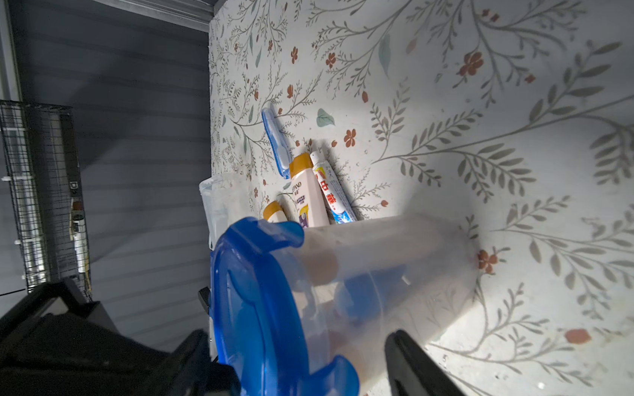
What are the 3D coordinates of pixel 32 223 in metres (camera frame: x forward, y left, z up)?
(0.483, 0.588, -0.049)

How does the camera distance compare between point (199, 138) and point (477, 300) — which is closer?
point (477, 300)

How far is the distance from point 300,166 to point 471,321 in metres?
0.194

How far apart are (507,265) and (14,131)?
2.520 feet

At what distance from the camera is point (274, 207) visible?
0.350 metres

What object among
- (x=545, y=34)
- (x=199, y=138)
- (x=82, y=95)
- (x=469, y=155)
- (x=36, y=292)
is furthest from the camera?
(x=199, y=138)

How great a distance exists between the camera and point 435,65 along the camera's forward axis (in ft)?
0.597

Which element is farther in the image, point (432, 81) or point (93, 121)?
point (93, 121)

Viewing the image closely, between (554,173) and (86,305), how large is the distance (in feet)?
0.809

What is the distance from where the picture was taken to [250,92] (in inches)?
16.86

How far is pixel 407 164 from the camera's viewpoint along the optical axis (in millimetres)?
203

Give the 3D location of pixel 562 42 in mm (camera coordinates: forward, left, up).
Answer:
(133, -120, 71)

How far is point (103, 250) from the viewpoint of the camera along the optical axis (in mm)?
591

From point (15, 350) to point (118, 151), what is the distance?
2.090 feet

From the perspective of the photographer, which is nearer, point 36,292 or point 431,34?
point 36,292

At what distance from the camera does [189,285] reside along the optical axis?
73.4 centimetres

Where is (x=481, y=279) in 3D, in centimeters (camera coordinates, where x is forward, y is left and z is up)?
(16.8, -10.4, -4.8)

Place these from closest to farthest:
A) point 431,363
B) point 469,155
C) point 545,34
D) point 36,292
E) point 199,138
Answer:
point 431,363 → point 36,292 → point 545,34 → point 469,155 → point 199,138

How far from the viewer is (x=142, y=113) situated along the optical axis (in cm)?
59.4

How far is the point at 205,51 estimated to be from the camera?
2.140 ft

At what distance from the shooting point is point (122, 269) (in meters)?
0.624

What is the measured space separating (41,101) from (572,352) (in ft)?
2.700

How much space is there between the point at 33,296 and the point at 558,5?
0.282 metres
